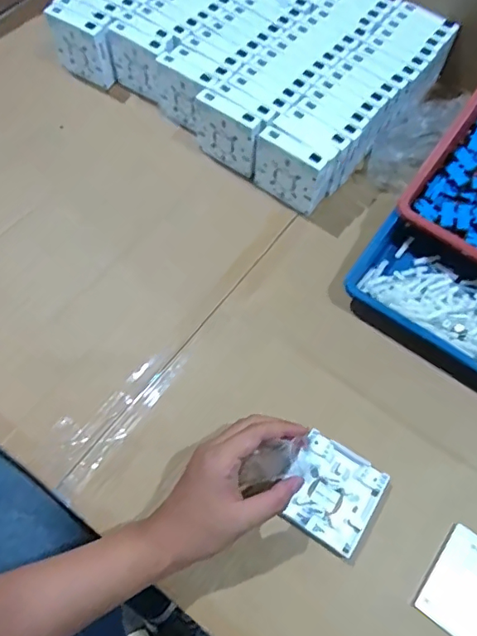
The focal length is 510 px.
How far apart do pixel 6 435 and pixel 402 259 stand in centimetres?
47.7

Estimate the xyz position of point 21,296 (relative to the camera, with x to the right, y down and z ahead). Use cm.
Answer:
(-26.0, -2.5, 61.4)

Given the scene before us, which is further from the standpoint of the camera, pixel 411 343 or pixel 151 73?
pixel 151 73

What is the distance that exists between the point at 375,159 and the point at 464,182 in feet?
0.444

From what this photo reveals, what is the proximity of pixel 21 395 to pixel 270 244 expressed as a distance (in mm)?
335

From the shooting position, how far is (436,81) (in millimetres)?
769

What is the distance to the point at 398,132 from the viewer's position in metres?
0.695

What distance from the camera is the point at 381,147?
68.6 centimetres

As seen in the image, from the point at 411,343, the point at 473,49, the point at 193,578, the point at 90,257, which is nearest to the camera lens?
the point at 193,578

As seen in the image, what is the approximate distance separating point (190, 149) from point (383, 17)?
31.8 centimetres

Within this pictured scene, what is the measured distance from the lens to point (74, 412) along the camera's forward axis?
527 millimetres

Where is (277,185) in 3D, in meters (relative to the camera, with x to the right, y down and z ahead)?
(0.049, -0.167, 0.648)

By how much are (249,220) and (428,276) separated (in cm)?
22.9

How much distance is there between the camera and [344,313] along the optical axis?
23.60 inches

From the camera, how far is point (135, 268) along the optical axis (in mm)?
649

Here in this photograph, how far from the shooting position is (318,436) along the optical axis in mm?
513

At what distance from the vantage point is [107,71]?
0.740 meters

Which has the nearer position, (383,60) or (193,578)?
(193,578)

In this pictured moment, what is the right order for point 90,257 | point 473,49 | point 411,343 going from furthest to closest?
point 473,49 > point 90,257 > point 411,343

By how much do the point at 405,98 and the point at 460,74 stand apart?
0.152 metres

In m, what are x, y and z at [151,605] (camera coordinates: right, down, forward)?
(-0.142, 0.467, 0.830)

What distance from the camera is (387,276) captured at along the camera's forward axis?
0.596 meters

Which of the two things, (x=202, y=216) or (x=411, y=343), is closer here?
(x=411, y=343)
